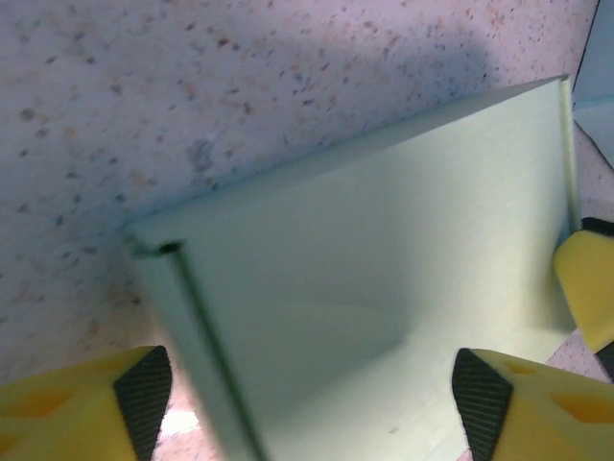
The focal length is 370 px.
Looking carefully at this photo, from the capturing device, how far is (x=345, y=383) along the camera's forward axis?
0.095 m

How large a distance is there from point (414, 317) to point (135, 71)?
0.324 ft

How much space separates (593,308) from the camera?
0.122 metres

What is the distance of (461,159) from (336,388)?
0.071 metres

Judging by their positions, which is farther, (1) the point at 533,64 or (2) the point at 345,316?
(1) the point at 533,64

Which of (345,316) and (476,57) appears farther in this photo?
(476,57)

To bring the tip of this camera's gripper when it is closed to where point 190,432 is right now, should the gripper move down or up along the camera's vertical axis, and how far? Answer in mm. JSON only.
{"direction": "down", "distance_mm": 27}

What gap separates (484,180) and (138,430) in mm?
112

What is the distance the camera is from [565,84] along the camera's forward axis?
131 millimetres

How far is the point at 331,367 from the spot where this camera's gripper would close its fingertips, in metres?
0.005

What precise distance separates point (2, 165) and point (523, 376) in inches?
4.67

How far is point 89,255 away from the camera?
0.304 ft

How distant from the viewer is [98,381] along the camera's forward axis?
0.071m

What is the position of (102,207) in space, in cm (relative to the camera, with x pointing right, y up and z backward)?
(-5.1, 0.6, -9.3)

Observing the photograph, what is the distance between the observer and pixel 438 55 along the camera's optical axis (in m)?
0.153

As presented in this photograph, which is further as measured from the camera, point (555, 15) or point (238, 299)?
point (555, 15)

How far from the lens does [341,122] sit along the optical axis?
130 mm

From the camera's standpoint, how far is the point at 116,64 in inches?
3.61

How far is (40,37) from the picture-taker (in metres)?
0.083

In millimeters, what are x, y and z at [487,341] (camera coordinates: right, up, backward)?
(61, -38, -125)

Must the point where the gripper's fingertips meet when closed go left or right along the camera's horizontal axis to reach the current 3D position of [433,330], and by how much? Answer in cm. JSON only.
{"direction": "right", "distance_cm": 3.6}

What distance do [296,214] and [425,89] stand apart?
0.101m

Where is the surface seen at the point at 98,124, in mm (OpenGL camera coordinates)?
(-51, 26, -91)

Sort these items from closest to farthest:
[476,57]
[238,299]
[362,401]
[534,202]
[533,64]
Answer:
[238,299] → [362,401] → [534,202] → [476,57] → [533,64]

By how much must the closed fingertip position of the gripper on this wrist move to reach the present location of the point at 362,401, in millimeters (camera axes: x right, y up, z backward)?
(13, -12, -6)

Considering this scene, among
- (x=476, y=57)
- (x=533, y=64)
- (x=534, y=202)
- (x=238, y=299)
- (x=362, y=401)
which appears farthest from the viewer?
(x=533, y=64)

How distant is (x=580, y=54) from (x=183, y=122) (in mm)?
237
